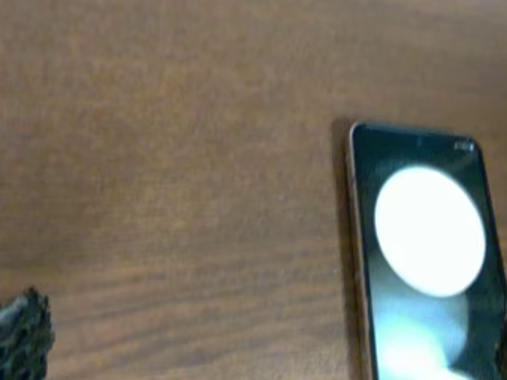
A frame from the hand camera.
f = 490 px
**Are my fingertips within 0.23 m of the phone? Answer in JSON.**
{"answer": true}

